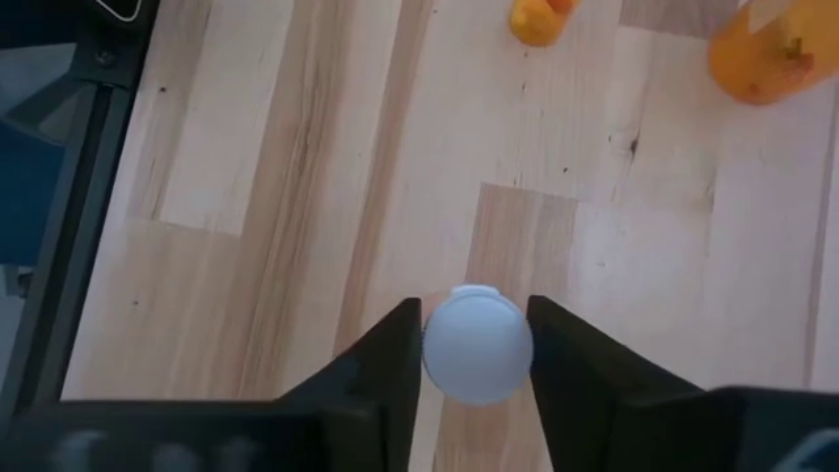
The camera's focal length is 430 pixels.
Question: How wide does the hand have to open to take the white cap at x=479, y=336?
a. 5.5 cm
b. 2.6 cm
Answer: b

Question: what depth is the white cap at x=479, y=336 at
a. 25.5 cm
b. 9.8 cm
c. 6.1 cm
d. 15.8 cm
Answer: b

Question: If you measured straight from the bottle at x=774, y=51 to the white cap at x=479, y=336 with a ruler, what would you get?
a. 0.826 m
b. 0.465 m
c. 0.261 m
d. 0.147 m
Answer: d

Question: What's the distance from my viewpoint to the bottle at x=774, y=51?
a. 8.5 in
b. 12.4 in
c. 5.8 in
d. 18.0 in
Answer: c

